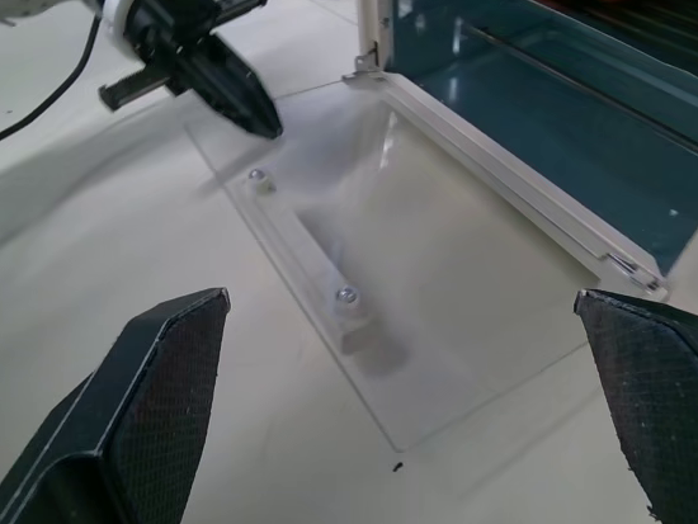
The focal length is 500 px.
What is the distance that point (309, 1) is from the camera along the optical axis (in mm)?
527

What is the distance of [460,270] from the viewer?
0.288 metres

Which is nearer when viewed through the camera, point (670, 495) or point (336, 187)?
point (670, 495)

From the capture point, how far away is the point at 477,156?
12.06 inches

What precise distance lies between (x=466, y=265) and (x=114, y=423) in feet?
0.823

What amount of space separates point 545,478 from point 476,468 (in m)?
0.028

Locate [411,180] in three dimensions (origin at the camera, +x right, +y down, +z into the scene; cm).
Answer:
(4.2, -5.4, 33.8)

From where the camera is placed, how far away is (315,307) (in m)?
0.279

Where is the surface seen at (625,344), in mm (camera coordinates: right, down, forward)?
(47, 14, 86)

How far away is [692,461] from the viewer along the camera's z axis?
0.069 metres

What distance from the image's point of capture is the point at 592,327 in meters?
0.097

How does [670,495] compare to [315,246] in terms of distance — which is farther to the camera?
[315,246]

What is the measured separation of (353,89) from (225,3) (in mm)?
120

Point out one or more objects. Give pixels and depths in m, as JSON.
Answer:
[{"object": "white bar handle", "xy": [301, 256], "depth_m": 0.304}]

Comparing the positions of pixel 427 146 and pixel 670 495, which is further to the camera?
pixel 427 146

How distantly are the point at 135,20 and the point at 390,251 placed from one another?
210mm

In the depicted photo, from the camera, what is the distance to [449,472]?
0.220 m

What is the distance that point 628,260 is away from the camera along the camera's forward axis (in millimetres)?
226
